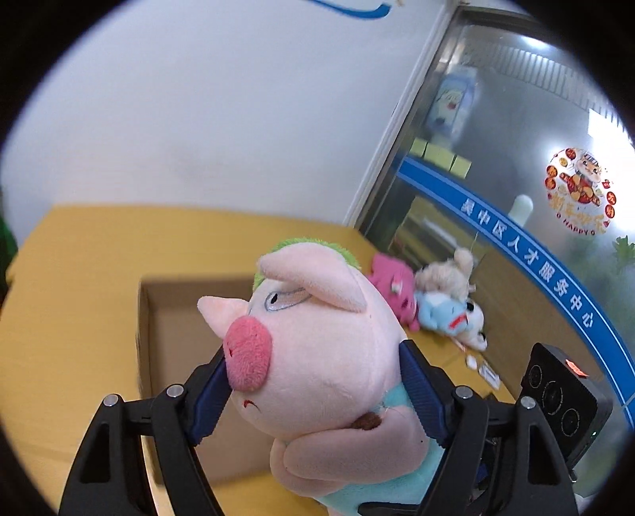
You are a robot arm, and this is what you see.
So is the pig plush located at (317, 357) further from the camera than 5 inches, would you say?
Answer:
no
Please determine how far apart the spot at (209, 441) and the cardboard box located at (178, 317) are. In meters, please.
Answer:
0.238 meters
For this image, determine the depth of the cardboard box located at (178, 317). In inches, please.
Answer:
16.0 inches
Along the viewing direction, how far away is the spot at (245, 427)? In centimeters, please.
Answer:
30.3 centimeters
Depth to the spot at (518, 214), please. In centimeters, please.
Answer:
57.8 centimeters
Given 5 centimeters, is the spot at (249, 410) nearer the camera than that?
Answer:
no
